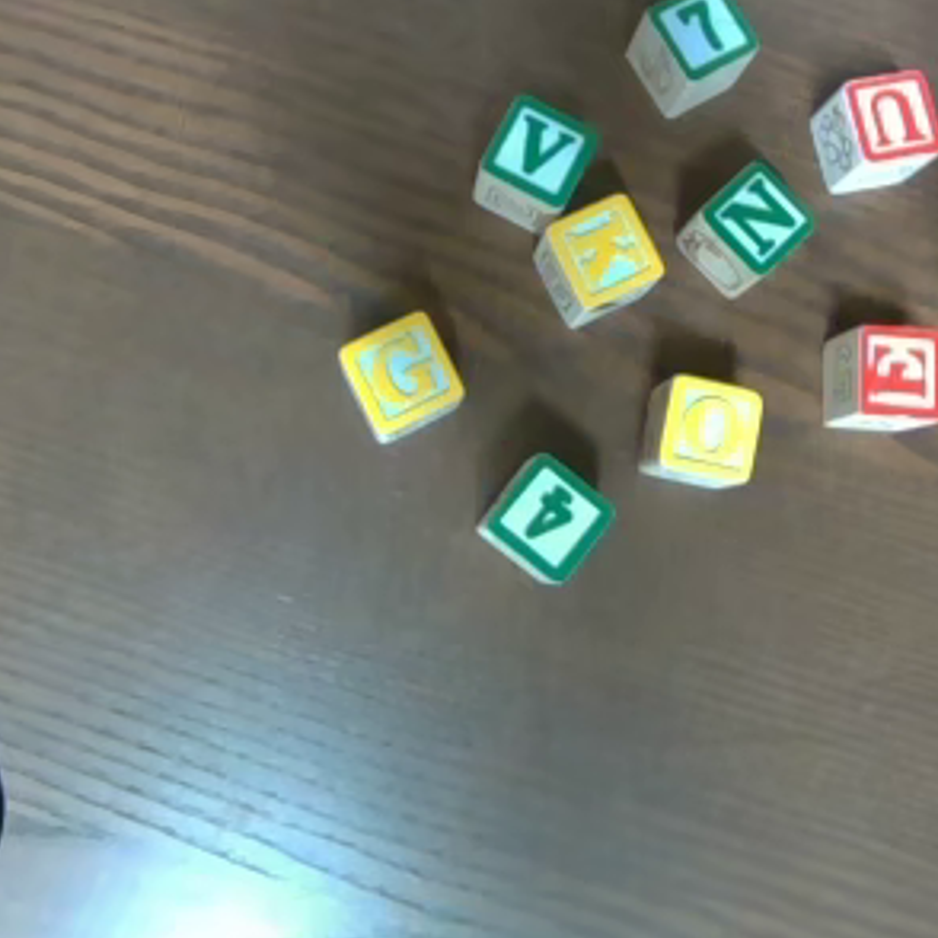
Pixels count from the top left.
**How broad is the cube near (550, 518)?**
31 millimetres

